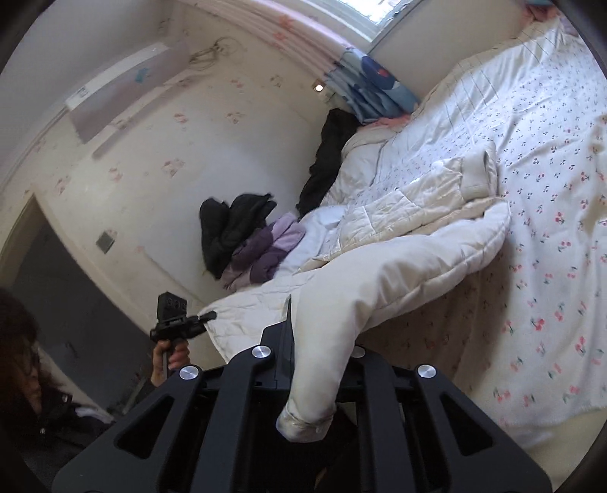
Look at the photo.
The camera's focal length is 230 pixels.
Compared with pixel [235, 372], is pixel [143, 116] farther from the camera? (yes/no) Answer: Yes
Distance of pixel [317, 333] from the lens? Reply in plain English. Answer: That's 8.4 centimeters.
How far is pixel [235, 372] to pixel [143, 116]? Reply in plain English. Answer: It's about 157.3 centimeters.
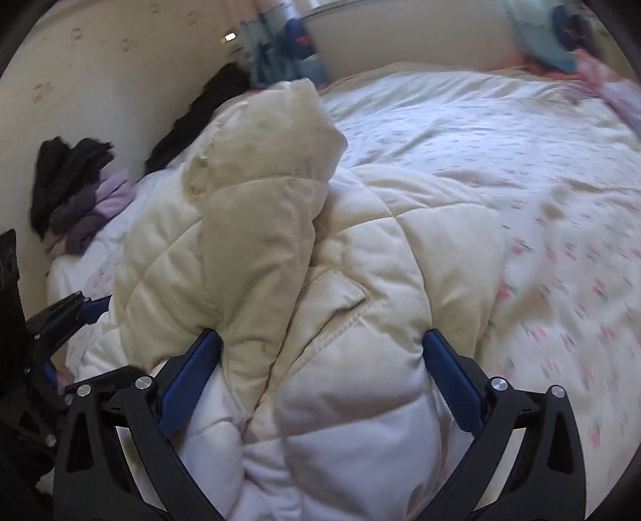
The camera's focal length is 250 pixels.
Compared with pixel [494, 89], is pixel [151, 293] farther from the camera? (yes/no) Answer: No
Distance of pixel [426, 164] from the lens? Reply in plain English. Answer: That's 31.8 centimeters.
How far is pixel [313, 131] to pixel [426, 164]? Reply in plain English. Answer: It's about 27.4 centimeters.
